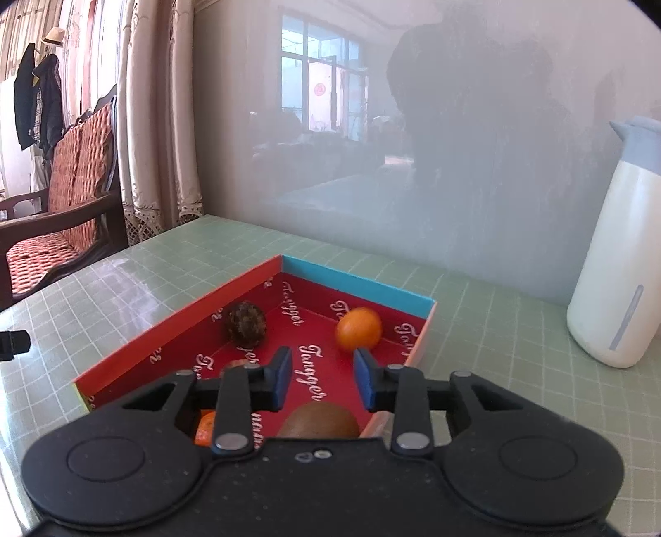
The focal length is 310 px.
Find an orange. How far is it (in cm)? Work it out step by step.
Position in the image: (359, 329)
Edges: (335, 332), (381, 325)
Size in pixels = √((381 − 335)² + (332 − 325)²) = 47 px
Physical size ≈ 3.9 cm
Distance from the camera = focal length × physical size / size in pixels = 310 × 3.9 / 47 = 25.7 cm
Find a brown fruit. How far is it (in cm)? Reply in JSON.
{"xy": [317, 418], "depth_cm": 15.6}
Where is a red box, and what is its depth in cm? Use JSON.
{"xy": [304, 299], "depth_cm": 31.4}
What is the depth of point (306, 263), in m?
0.296
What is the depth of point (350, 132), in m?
0.423
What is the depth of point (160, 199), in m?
0.600
